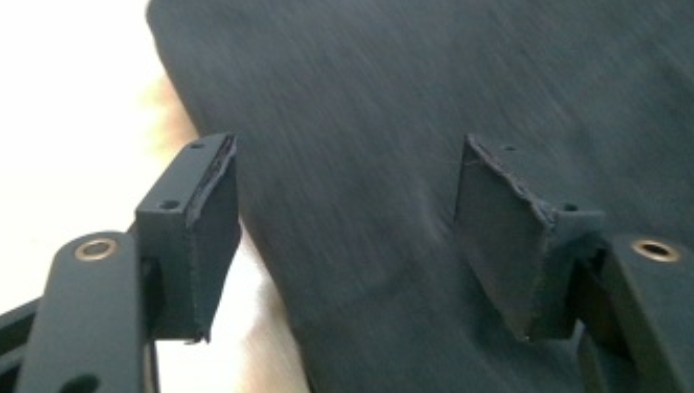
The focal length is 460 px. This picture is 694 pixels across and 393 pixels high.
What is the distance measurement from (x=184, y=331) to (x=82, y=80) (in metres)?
0.15

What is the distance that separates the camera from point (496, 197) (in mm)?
88

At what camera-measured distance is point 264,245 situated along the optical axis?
138mm

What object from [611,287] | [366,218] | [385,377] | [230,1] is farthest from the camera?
[230,1]

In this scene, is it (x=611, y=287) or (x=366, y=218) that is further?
(x=366, y=218)

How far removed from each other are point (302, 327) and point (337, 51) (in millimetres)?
103

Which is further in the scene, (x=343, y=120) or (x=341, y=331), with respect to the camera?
(x=343, y=120)

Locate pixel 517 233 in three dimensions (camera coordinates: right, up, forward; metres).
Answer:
(0.030, -0.006, 0.082)

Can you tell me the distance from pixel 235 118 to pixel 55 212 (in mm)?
71

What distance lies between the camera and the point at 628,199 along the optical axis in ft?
0.55

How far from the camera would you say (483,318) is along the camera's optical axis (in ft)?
0.44

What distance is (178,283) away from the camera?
7.4 cm

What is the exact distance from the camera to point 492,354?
0.13 metres

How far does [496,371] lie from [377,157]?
7.6 centimetres

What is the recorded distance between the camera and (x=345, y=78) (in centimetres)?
17.0

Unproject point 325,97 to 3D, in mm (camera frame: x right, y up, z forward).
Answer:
(-8, 37, 165)

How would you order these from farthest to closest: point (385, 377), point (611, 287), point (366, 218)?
point (366, 218) → point (385, 377) → point (611, 287)

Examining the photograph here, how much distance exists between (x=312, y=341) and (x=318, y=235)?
0.103 ft

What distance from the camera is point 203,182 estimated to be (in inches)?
3.17

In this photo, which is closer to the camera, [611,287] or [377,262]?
[611,287]

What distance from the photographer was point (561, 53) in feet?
0.61

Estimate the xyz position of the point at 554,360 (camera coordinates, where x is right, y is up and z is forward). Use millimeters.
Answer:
(57, -45, 130)

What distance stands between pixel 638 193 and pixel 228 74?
154mm
